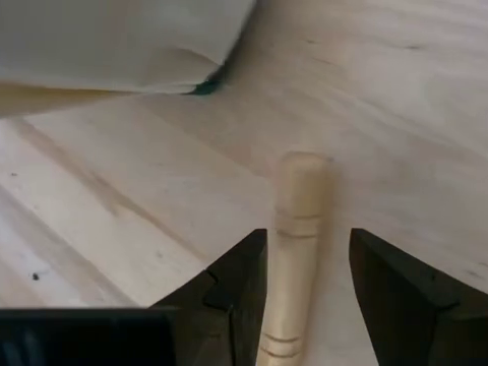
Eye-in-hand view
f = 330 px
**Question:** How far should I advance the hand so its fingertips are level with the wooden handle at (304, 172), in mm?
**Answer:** 26 millimeters

